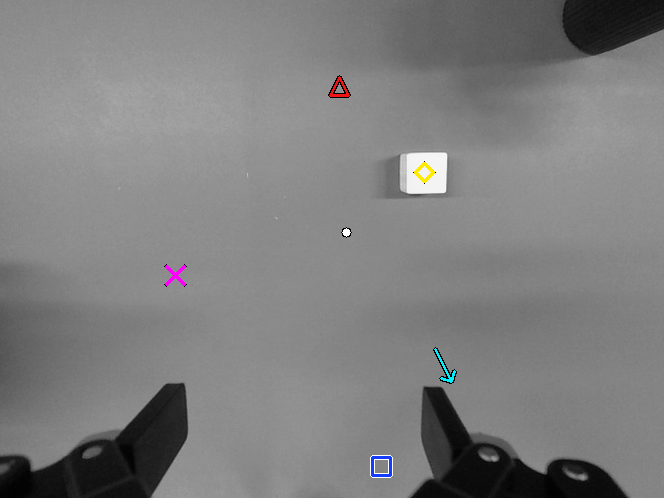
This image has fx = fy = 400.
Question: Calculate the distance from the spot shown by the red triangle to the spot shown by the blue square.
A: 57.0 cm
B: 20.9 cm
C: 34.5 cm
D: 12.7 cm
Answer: A

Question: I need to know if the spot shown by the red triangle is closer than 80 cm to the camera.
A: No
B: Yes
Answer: B

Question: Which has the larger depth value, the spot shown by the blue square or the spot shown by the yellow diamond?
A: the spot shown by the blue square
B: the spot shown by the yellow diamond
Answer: A

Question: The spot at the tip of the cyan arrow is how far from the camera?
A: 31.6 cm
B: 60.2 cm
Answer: B

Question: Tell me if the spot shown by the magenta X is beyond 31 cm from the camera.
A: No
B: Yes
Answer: B

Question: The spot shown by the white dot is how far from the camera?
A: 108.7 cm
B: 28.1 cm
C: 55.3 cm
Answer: C

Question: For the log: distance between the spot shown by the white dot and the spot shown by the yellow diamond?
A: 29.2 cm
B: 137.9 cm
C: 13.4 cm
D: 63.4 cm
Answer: C

